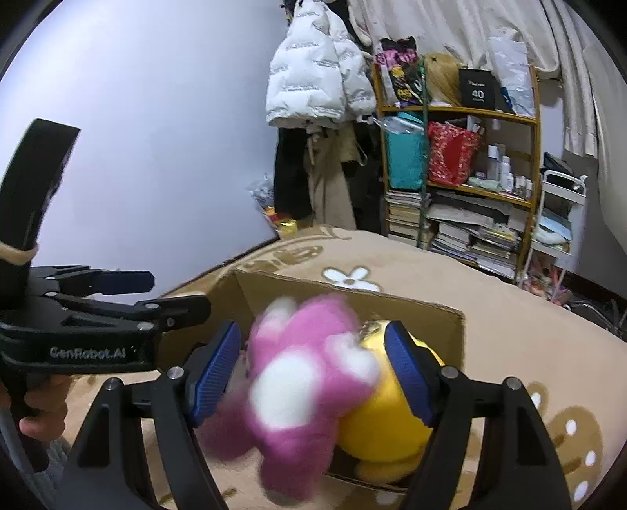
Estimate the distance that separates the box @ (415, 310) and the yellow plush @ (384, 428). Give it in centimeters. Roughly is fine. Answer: 11 centimeters
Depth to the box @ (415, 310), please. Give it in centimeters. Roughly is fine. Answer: 19 centimeters
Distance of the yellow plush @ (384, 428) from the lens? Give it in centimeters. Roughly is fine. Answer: 10 centimeters
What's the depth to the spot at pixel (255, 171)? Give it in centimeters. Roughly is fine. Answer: 121 centimeters
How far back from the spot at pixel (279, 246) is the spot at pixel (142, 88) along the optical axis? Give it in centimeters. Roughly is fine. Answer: 10 centimeters
